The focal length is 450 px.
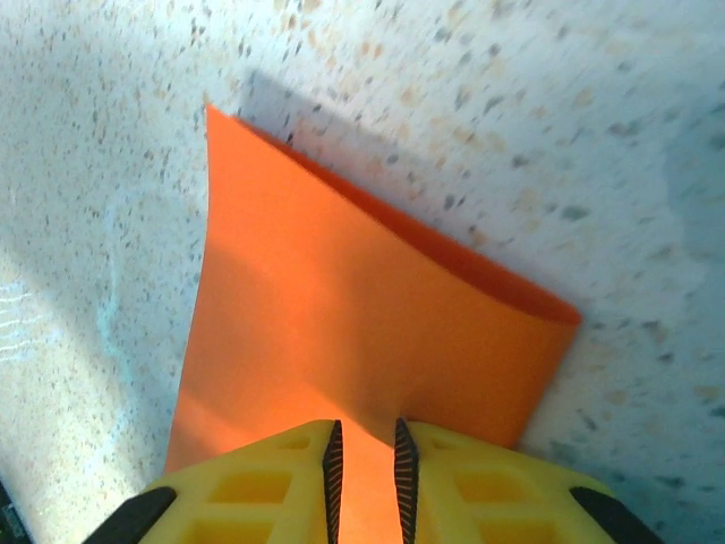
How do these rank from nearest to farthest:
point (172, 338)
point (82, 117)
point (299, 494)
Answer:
point (299, 494) < point (172, 338) < point (82, 117)

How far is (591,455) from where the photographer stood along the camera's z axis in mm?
71

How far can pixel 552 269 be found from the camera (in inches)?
2.76

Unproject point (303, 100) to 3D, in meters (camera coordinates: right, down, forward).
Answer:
(-0.014, -0.039, 0.099)

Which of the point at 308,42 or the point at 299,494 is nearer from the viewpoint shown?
the point at 299,494

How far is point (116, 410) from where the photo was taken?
20.3cm

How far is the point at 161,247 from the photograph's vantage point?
0.151 metres

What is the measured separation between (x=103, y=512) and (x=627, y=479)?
0.268 metres

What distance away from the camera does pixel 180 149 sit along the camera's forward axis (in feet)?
0.439

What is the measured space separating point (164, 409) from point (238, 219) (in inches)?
3.76

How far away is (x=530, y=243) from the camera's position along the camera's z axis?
72 millimetres

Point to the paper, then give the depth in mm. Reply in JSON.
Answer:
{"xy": [340, 306], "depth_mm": 96}

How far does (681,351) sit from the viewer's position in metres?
0.061

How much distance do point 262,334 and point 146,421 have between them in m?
0.100

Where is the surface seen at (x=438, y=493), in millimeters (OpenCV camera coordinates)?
(10, 30, 61)

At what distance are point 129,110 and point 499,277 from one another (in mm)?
140

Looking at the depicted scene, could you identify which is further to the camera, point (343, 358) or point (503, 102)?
point (343, 358)

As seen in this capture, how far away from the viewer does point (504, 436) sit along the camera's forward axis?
0.255ft
